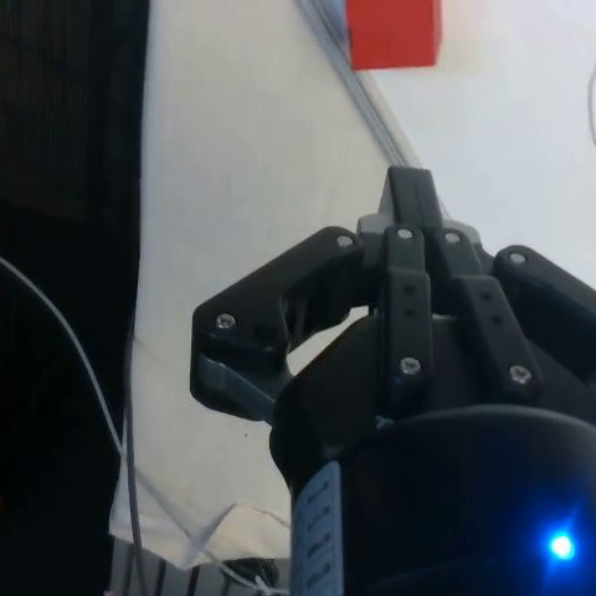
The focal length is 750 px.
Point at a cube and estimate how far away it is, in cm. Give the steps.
Location: (394, 31)
Edges: (349, 35), (442, 35)
Span in pixels = 442 - 349 = 93 px
Actual span ≈ 5.3 cm
Distance from the camera = focal length · actual span / span in pixels = 750 · 5.3 / 93 = 42.7 cm
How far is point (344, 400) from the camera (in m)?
0.14
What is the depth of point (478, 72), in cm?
49.2
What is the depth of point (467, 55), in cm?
48.6
